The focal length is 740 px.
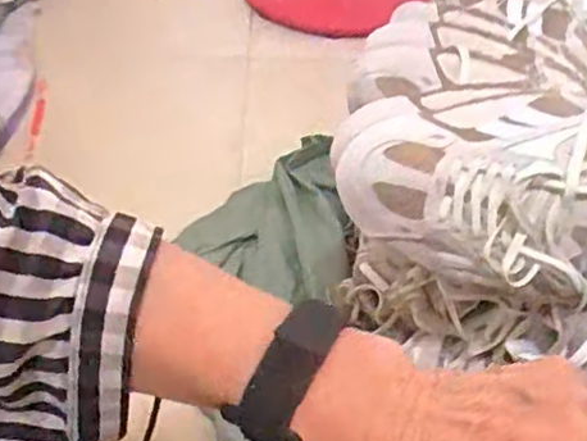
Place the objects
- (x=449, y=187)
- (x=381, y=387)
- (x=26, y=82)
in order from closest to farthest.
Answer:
(x=381, y=387) → (x=449, y=187) → (x=26, y=82)

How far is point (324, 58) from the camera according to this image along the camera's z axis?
1668 mm

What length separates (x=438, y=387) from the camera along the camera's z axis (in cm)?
27.7

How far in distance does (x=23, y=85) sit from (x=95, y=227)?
121.4 centimetres

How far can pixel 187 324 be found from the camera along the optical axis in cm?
29.0

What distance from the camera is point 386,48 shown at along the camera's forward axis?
72.0 centimetres

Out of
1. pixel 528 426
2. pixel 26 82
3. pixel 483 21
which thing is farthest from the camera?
pixel 26 82

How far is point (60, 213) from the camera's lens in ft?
0.958

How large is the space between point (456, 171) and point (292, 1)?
1136 mm

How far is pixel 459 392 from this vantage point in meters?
0.273

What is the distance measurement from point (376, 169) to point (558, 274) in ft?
0.558

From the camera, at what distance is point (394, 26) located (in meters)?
0.751

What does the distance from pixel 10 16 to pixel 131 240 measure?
4.935ft

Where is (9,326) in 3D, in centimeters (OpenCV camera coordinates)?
(-10.7, 4.0, 28.0)

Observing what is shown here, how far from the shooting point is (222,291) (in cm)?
30.1

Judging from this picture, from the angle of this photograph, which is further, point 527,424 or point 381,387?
point 381,387

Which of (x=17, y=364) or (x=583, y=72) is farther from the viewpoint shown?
(x=583, y=72)

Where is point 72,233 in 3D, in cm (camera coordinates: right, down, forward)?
(-8.6, 0.5, 28.9)

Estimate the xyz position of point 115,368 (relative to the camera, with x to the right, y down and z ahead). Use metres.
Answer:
(-0.070, 0.059, 0.292)

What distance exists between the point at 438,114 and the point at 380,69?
0.299 ft

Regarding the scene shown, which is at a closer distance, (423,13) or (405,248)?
(405,248)

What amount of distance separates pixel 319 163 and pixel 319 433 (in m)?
0.922

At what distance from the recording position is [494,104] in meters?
0.623
